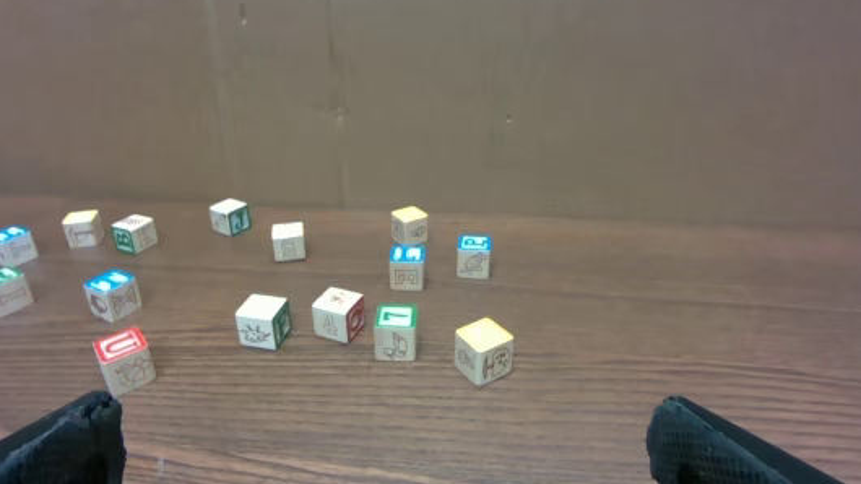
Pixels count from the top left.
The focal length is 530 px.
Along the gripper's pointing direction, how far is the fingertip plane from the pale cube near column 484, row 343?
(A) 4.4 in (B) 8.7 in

B

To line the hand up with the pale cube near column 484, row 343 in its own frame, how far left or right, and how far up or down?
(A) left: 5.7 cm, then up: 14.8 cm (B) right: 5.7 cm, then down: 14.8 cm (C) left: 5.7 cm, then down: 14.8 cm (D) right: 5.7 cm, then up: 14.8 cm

B

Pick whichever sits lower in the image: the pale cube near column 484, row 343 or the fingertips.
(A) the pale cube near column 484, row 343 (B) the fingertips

B

